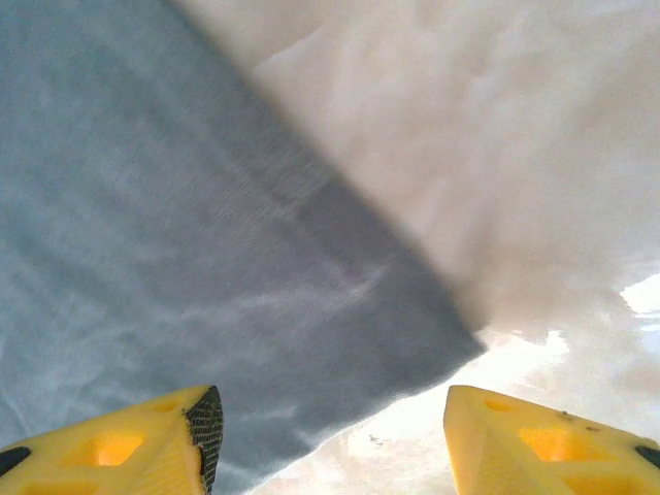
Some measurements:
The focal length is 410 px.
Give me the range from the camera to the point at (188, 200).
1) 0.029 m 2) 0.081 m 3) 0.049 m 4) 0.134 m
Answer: 4
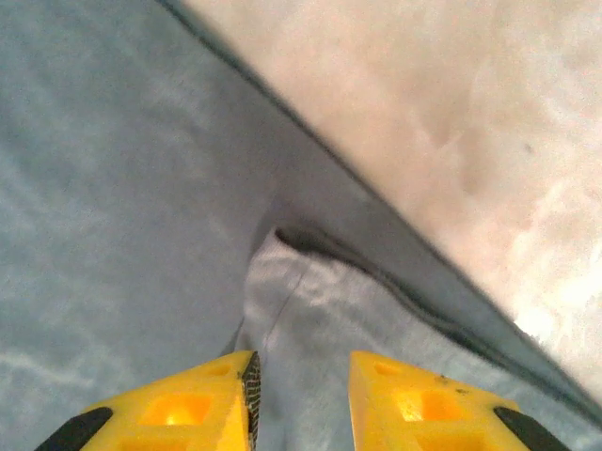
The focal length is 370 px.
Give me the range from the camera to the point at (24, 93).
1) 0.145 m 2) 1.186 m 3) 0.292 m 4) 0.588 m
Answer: 1
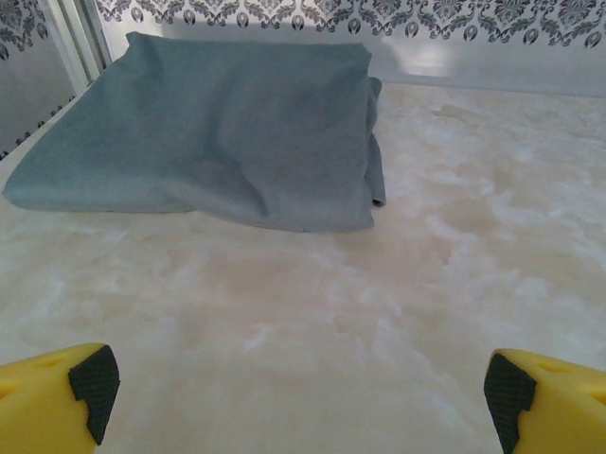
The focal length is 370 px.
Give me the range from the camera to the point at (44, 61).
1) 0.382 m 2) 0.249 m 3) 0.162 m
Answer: 1
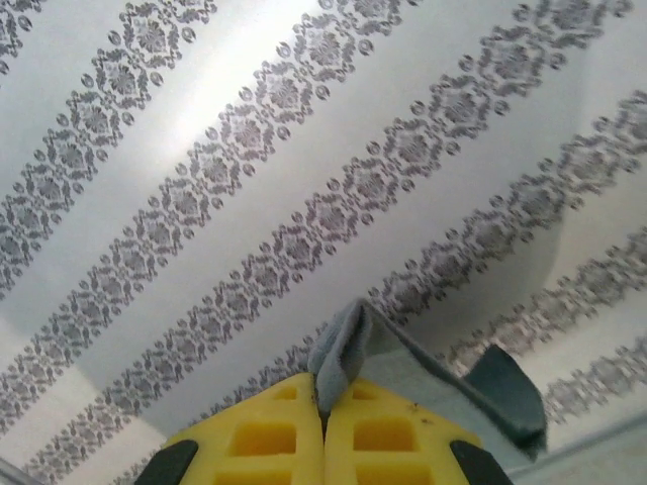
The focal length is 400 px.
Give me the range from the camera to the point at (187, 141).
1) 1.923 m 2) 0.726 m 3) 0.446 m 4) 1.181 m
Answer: 3
